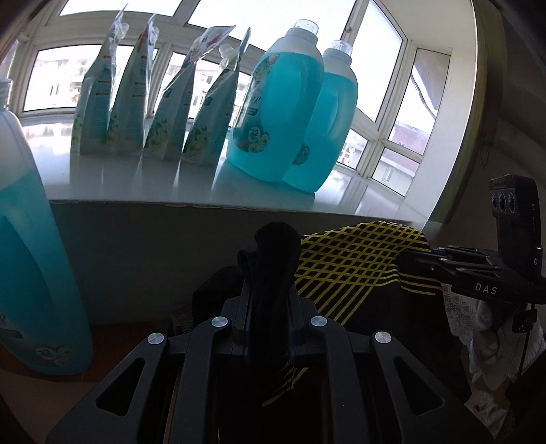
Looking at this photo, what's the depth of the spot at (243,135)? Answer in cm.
34.6 centimeters.
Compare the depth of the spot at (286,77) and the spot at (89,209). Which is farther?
The spot at (286,77).
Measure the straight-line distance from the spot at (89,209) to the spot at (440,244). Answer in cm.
217.3 centimeters.
